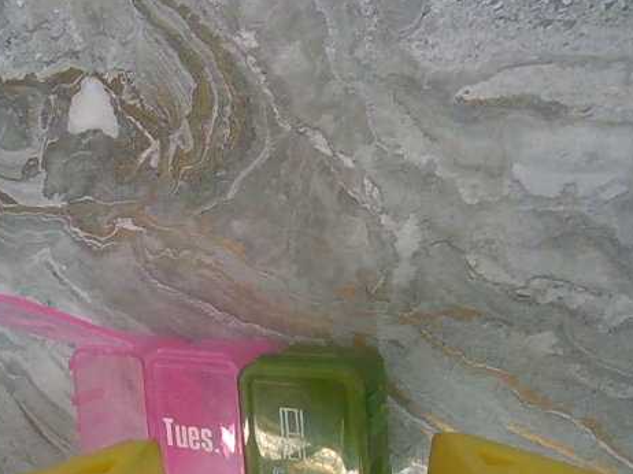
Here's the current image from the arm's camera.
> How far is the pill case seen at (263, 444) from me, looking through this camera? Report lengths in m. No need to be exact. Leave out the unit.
0.12
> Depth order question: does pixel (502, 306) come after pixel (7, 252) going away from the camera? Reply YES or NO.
NO
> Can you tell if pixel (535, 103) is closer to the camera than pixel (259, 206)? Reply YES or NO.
YES
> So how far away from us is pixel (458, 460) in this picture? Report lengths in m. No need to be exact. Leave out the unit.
0.08
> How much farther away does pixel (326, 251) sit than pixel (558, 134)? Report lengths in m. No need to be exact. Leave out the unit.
0.02
